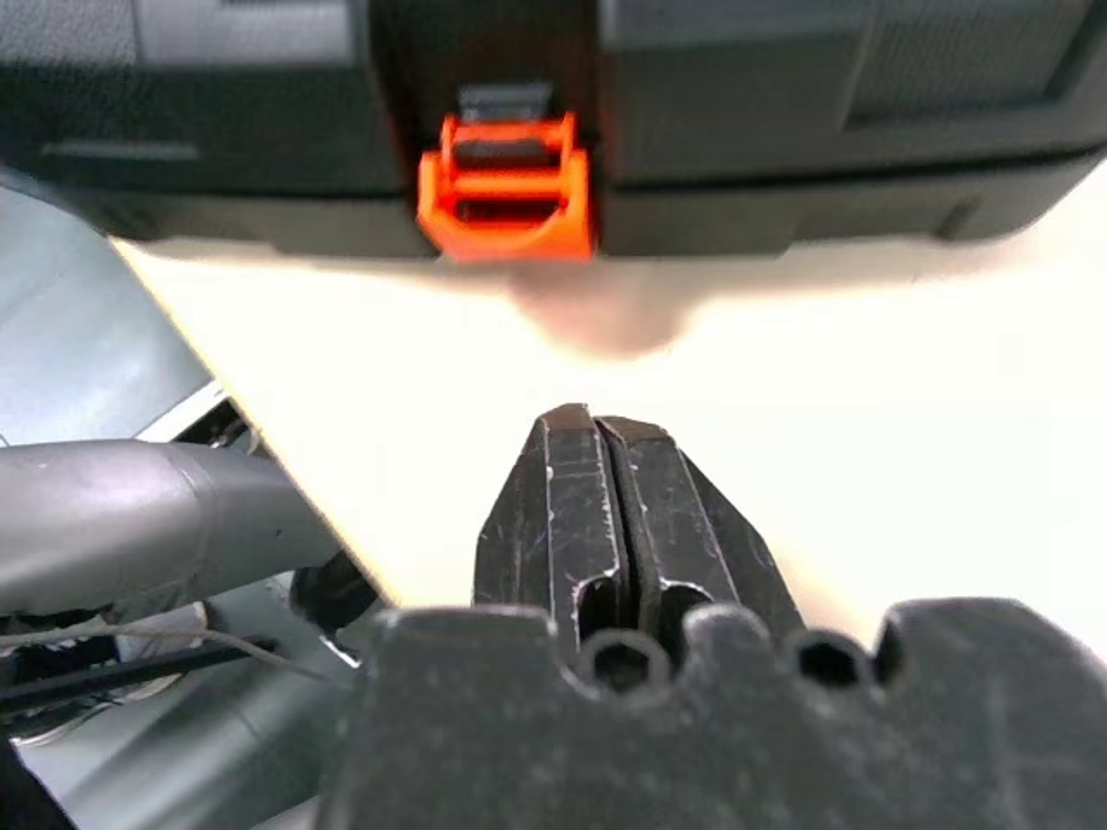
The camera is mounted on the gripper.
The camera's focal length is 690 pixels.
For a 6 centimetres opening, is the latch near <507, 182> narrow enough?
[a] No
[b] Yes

b

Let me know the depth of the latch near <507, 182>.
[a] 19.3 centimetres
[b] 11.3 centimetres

b

